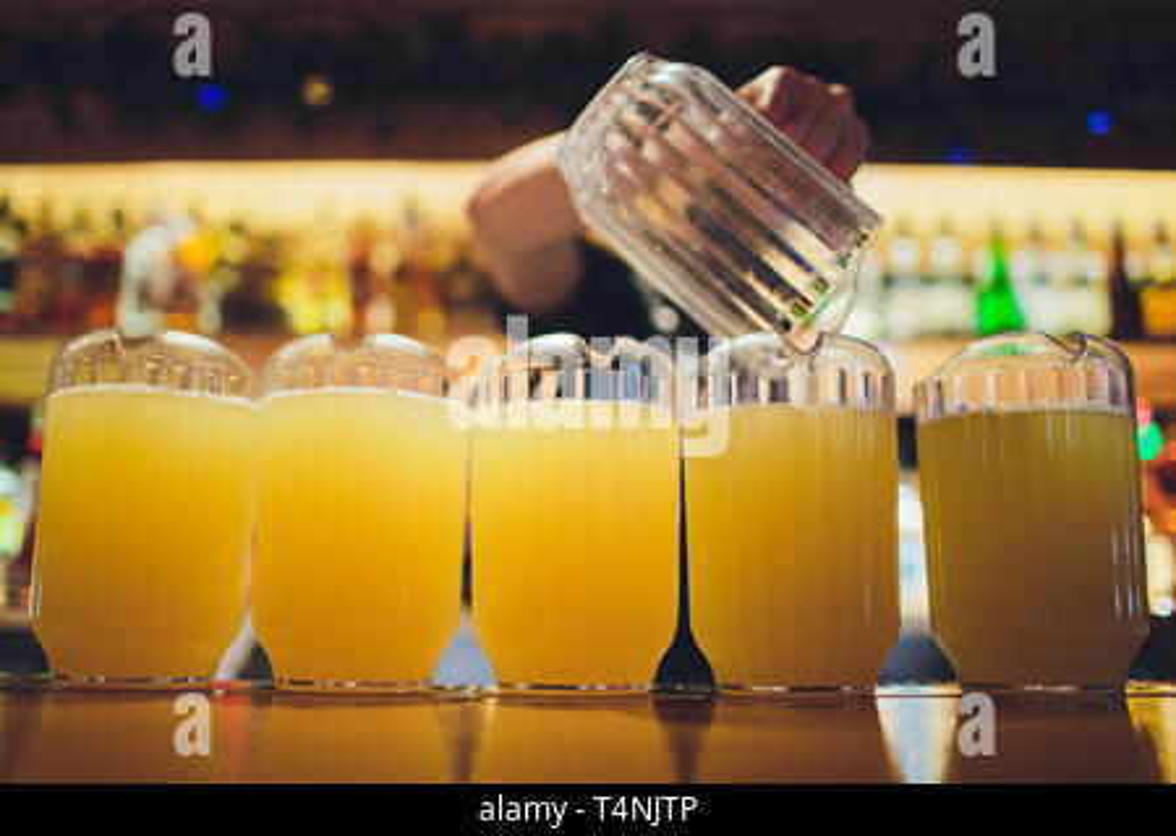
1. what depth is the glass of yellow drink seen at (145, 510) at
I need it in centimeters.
~100.3 cm.
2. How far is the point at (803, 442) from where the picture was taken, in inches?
~39.5 in.
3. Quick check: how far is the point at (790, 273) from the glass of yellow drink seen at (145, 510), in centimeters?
~44.7 cm.
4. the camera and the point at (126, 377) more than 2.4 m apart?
No.
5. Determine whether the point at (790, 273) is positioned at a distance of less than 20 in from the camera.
No.
